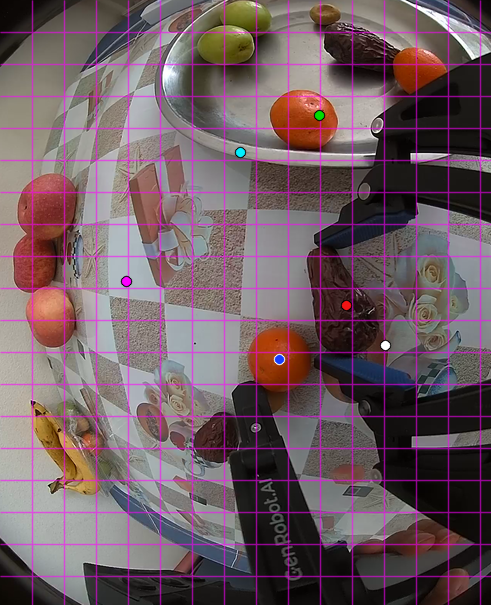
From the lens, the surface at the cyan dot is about 9.5 cm away.
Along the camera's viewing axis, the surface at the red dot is 9.7 cm out.
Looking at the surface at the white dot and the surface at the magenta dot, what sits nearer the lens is the surface at the white dot.
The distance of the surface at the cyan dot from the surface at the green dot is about 4.4 cm.
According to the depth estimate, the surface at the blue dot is 11.4 cm from the camera.
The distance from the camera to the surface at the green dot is 8.3 cm.
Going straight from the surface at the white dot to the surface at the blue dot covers 6.4 cm.
